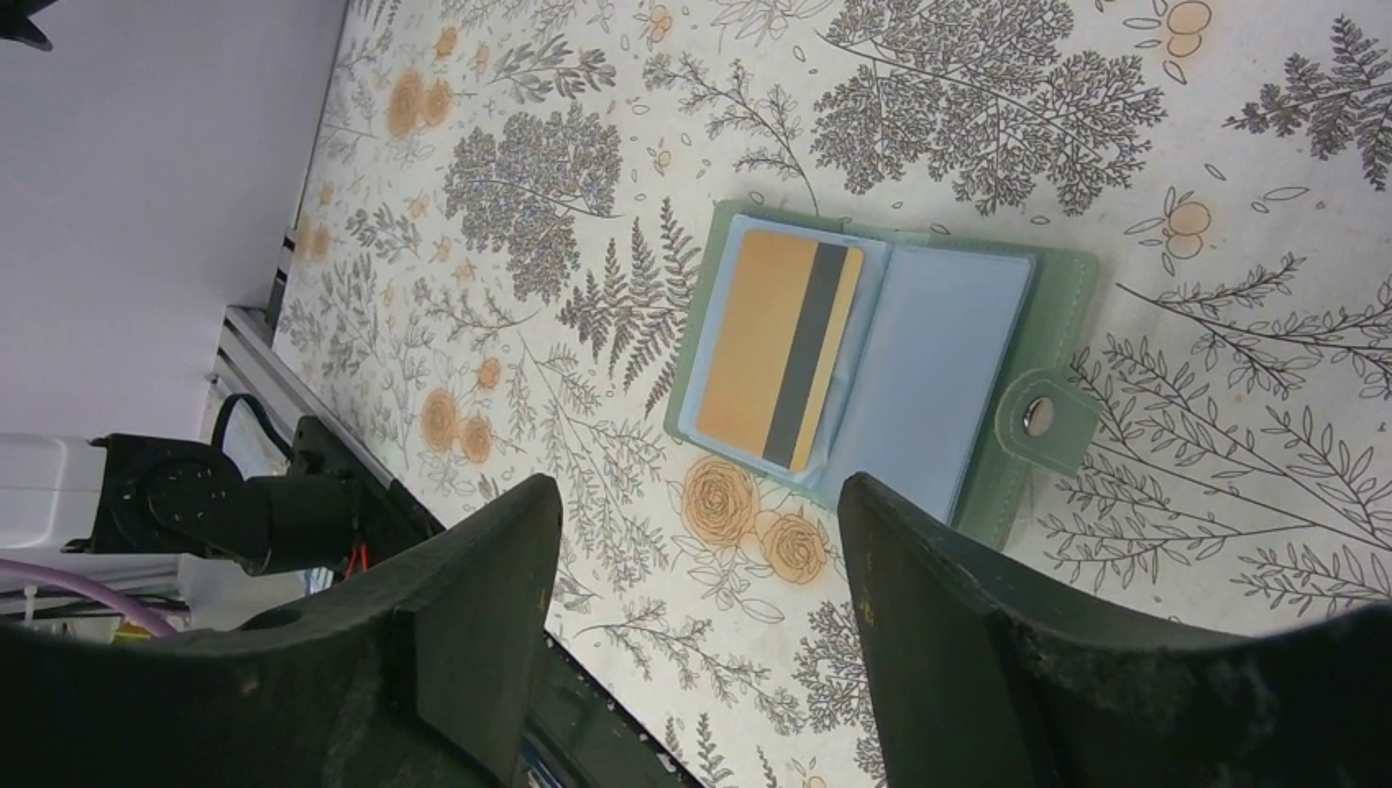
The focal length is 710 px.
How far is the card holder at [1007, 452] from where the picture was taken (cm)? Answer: about 20.5 cm
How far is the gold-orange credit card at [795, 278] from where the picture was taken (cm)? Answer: about 27.0 cm
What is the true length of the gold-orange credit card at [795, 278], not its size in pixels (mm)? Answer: about 85 mm
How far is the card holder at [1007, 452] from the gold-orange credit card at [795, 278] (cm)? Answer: about 10.4 cm
